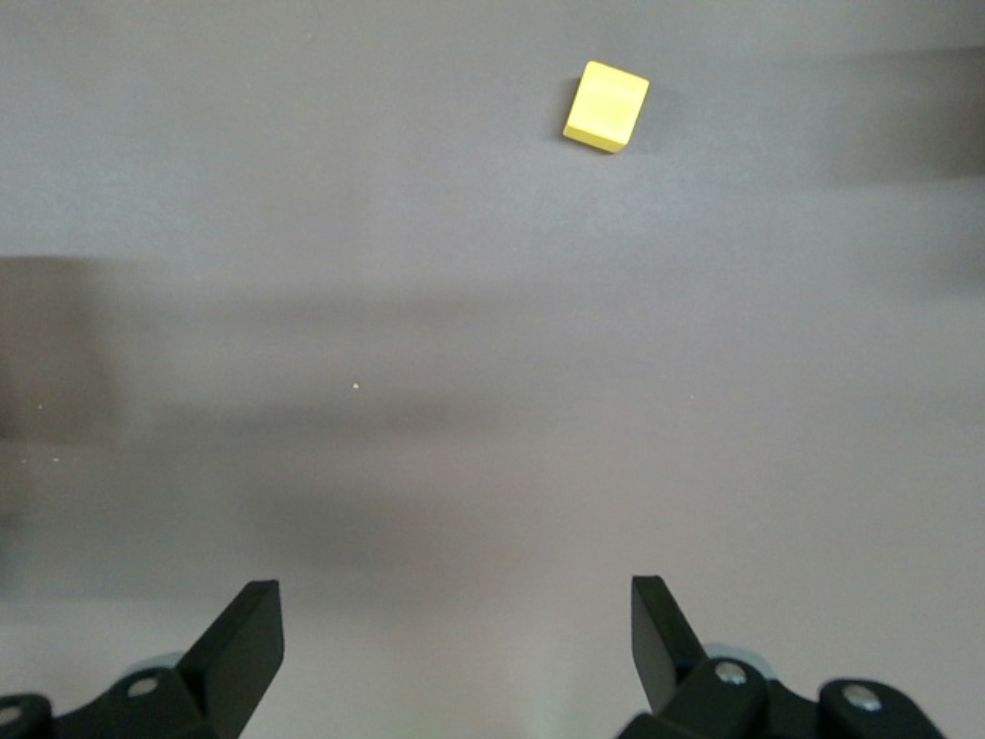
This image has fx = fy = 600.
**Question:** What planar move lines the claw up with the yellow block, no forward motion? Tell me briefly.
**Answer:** Jog 9.4cm to the right and 22.3cm up.

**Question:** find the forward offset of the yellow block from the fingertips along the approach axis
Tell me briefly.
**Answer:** 30.7cm.

